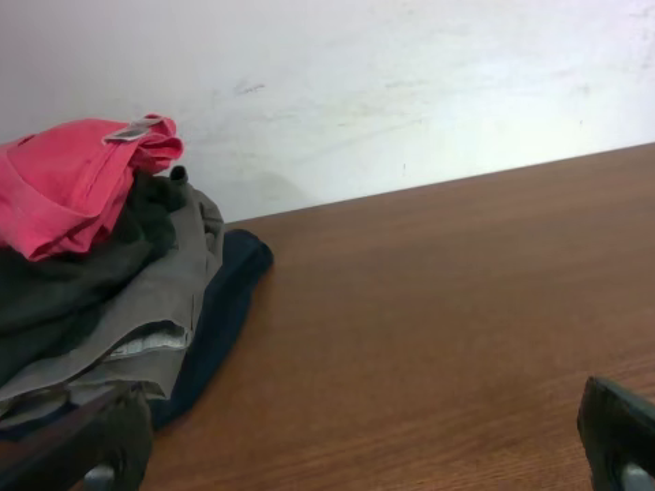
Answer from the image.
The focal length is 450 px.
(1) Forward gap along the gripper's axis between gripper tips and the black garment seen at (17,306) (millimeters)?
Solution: 165 millimeters
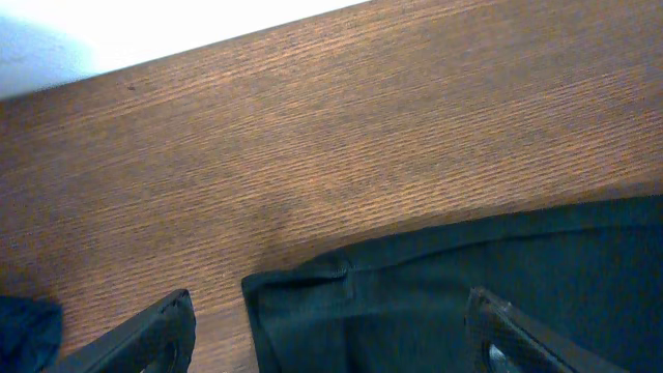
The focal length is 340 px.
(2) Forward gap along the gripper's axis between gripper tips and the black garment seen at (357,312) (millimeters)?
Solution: 48 millimeters
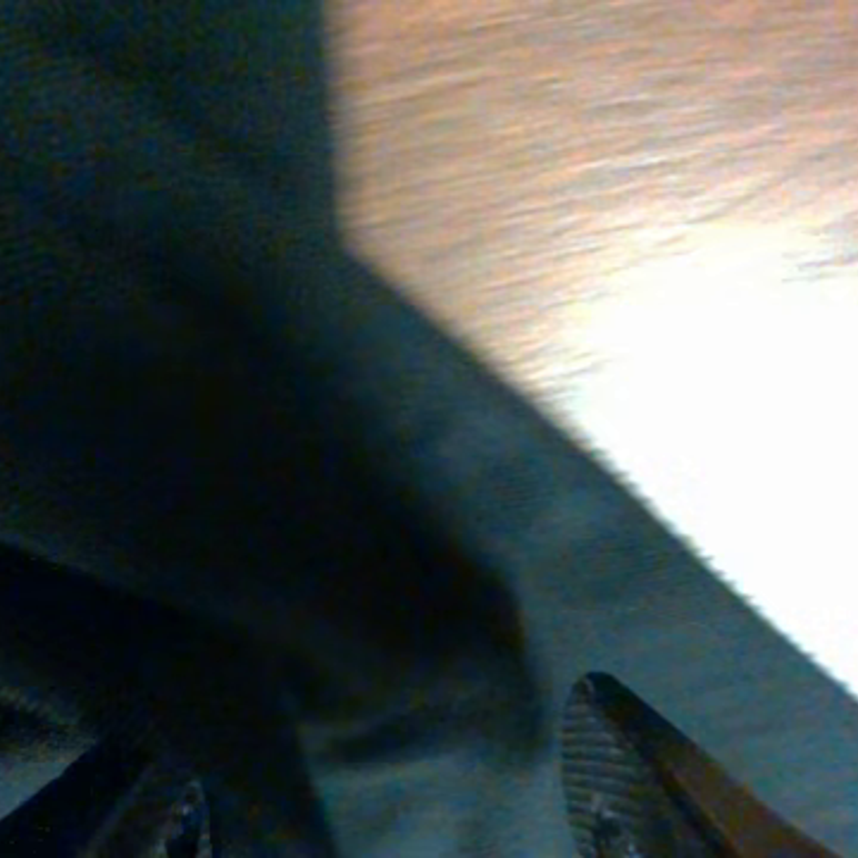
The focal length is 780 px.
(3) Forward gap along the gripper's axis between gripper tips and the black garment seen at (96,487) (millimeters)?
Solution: 11 millimeters
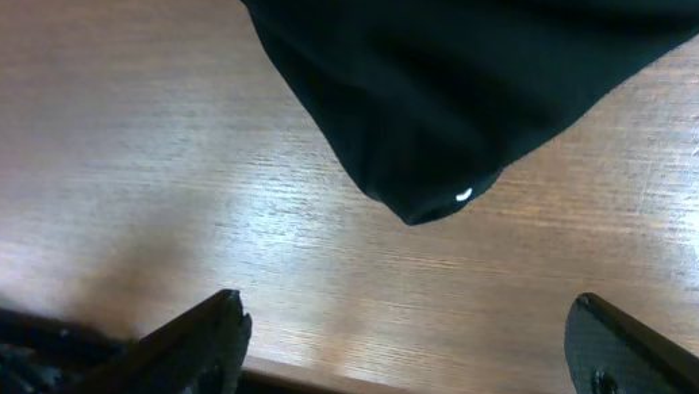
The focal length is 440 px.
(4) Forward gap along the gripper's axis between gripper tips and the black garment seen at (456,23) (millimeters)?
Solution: 70 millimeters
